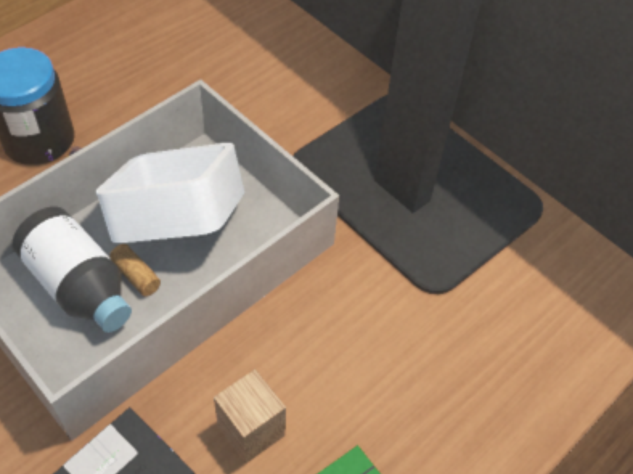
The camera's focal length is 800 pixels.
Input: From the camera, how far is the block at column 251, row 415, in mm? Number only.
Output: 609
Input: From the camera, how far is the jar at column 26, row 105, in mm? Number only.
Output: 751
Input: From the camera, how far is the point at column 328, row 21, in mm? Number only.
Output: 770
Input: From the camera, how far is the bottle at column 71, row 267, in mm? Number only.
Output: 674
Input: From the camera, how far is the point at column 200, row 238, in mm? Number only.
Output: 770
